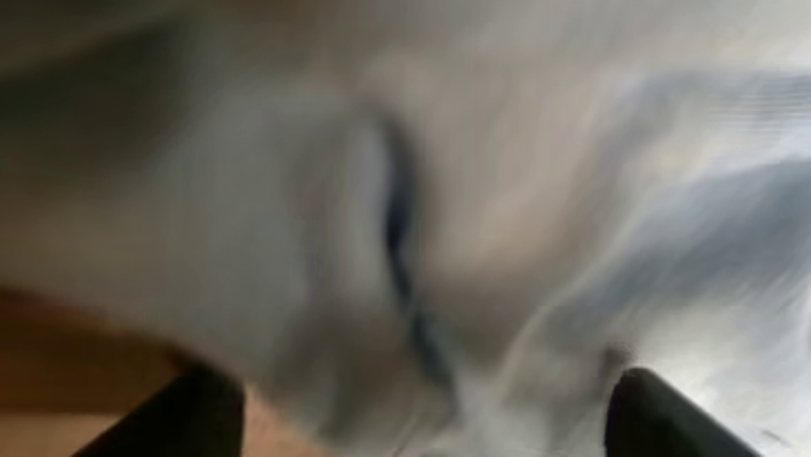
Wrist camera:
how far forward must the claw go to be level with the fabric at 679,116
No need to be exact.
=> Approximately 2 cm.
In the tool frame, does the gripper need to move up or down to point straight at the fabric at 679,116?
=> It's up.
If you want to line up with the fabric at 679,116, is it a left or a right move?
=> For the fabric at 679,116, it's right.
